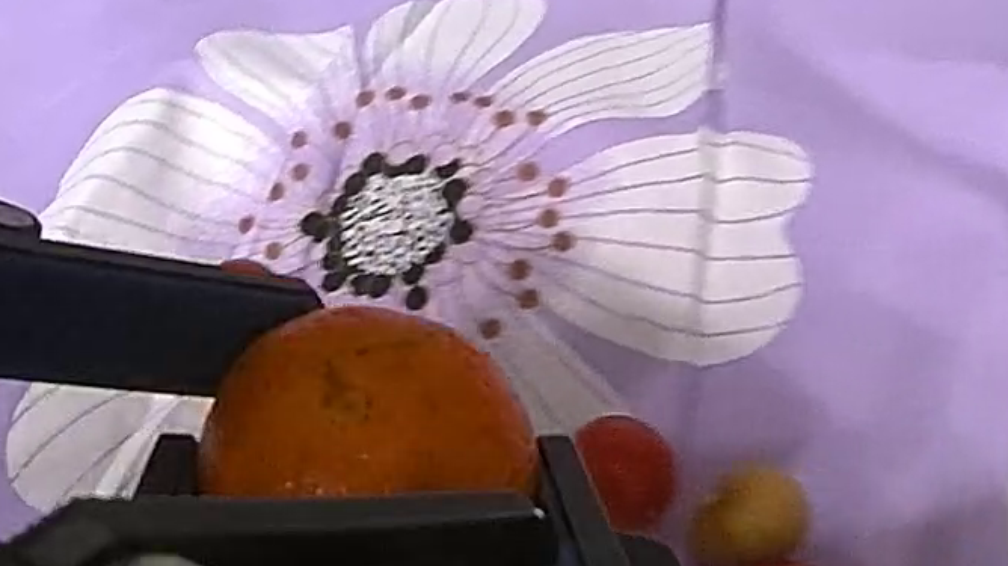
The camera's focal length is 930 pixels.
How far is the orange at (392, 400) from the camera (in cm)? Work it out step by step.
True size ≈ 3.5 cm
Opposite edges: (215, 403), (517, 399)
Size in pixels = sqrt((517 - 215)^2 + (403 - 399)^2) = 302 px
Depth = focal length * true size / size in pixels = 930 * 3.5 / 302 = 10.8 cm
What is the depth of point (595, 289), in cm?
24.9
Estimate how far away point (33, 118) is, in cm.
34.9
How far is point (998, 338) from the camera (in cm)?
19.4
